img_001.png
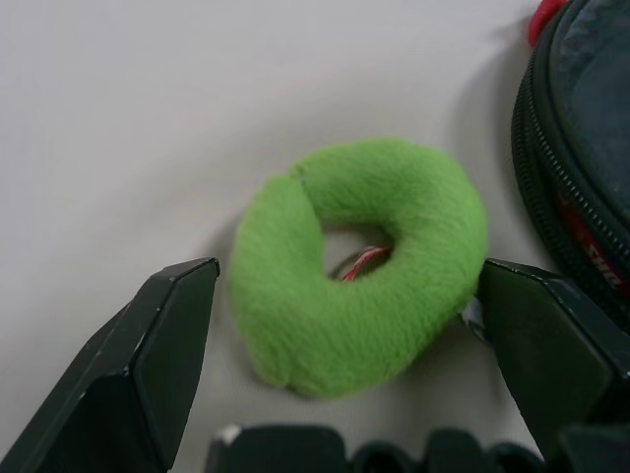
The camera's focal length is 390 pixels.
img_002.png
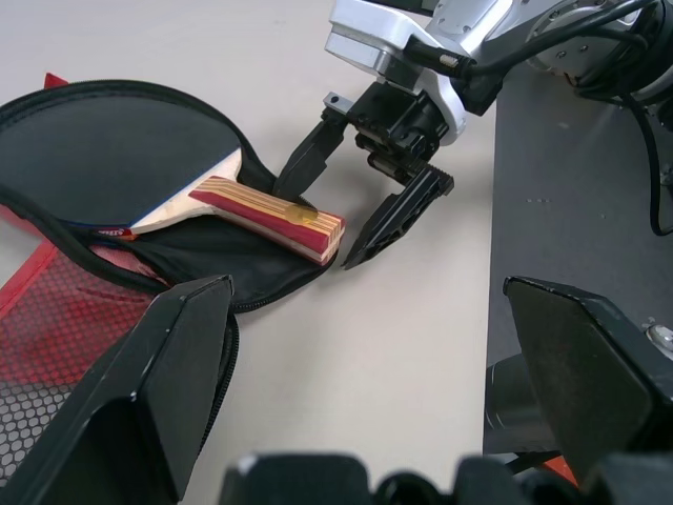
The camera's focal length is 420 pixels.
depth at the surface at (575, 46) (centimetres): 23.5
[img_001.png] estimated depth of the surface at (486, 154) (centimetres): 12.3
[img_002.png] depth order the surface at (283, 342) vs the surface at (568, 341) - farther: surface at (283, 342)
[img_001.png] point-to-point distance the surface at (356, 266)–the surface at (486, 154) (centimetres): 6.0
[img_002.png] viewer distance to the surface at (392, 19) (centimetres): 19.2
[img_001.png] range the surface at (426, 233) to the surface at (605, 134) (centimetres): 6.5
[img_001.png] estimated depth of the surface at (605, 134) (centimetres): 10.7
